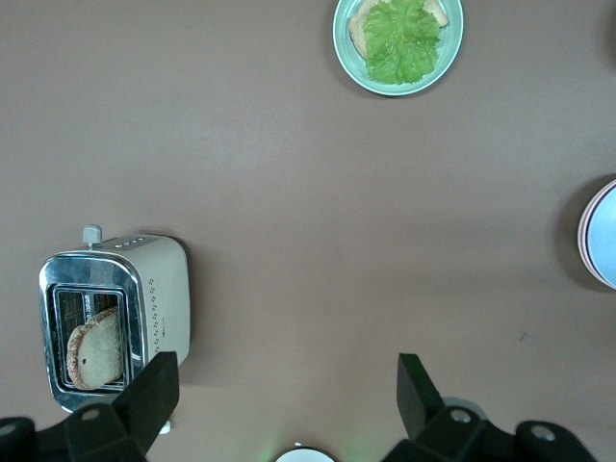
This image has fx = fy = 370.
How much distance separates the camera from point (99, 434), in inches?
Approx. 3.9 inches
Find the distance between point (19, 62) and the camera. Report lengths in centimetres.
Approx. 65.4 centimetres
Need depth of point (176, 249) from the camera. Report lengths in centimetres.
Approx. 65.1 centimetres
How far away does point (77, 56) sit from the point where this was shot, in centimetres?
Approx. 64.5 centimetres
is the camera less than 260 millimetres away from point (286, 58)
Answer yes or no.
No
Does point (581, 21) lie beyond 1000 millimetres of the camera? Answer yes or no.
No
